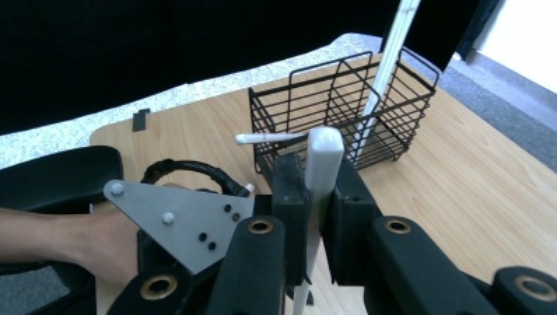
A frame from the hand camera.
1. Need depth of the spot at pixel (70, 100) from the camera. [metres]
1.175
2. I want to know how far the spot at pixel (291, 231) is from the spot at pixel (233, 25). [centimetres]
135.7
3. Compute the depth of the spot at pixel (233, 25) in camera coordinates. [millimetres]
1292
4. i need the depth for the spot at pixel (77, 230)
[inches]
10.4
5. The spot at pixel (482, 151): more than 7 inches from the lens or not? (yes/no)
yes
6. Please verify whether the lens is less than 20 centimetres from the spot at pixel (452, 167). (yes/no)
no
